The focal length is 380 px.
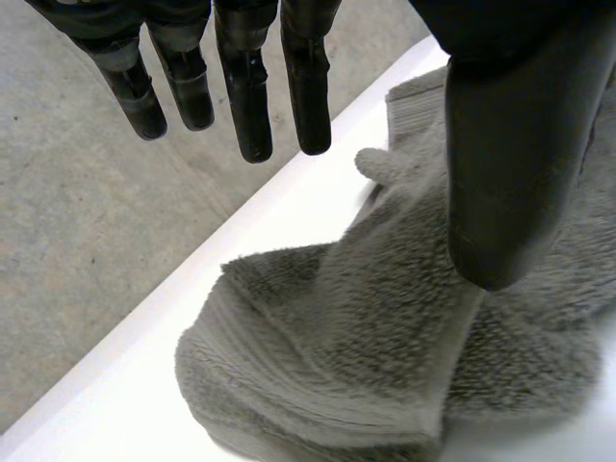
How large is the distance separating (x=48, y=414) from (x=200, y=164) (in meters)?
0.430

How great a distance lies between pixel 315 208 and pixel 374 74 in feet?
1.766

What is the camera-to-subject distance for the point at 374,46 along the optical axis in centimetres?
87.5

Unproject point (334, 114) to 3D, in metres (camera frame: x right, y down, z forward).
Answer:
(0.055, -0.261, 0.820)

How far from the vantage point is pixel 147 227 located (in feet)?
2.069

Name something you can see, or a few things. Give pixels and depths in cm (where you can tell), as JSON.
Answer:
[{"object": "floor", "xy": [87, 241], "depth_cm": 58.6}, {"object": "towel", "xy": [385, 365]}]

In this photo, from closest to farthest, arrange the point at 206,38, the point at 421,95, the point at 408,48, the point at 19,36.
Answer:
the point at 421,95 → the point at 19,36 → the point at 206,38 → the point at 408,48

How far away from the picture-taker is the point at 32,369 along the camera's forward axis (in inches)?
21.80

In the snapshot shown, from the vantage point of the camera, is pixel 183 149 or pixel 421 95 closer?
pixel 421 95

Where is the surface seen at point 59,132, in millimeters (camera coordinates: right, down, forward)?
(-375, -153, 563)

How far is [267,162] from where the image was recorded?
0.741m

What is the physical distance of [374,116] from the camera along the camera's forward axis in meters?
0.655

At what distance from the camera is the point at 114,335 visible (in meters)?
0.576

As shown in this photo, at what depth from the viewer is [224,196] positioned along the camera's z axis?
69.9 centimetres

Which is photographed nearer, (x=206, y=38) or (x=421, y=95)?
(x=421, y=95)

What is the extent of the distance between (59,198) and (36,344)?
0.219 m

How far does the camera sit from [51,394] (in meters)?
0.541

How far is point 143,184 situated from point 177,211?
0.070m
